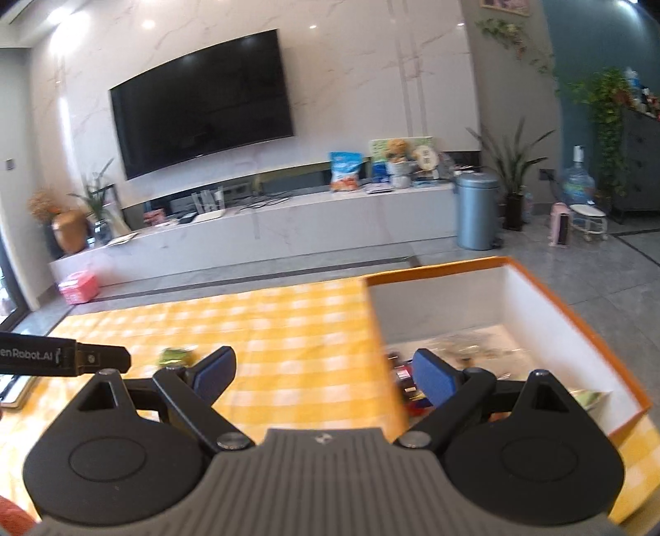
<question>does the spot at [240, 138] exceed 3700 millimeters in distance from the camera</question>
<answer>No</answer>
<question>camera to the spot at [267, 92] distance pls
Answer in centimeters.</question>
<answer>It's 151.2 centimeters away.</answer>
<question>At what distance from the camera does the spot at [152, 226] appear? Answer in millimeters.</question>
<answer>1898 millimeters or so.</answer>
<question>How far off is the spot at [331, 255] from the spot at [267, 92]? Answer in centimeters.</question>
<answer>approx 102.6 centimeters</answer>
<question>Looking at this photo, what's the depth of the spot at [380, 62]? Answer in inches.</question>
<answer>That's 59.2 inches.</answer>
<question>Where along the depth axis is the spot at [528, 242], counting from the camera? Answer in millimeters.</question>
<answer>1535 millimeters from the camera.</answer>
